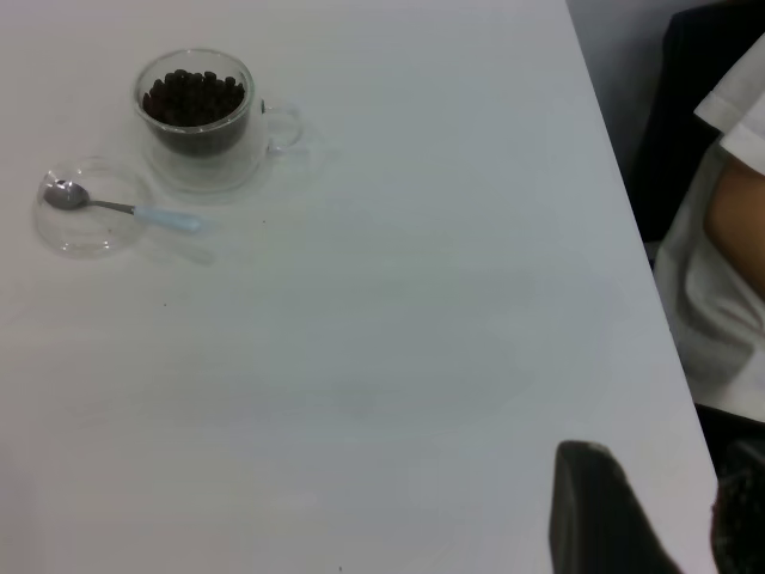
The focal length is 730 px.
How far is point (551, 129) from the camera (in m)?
0.640
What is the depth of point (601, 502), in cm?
10.1
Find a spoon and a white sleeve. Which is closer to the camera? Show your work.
Spoon: pixel (67, 196), depth ≈ 56.7 cm
White sleeve: pixel (734, 107), depth ≈ 69.8 cm
Comparison: 56.7 < 69.8
Answer: spoon
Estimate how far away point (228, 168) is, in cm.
57.6
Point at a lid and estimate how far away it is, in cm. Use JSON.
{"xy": [89, 232], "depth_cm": 55.6}
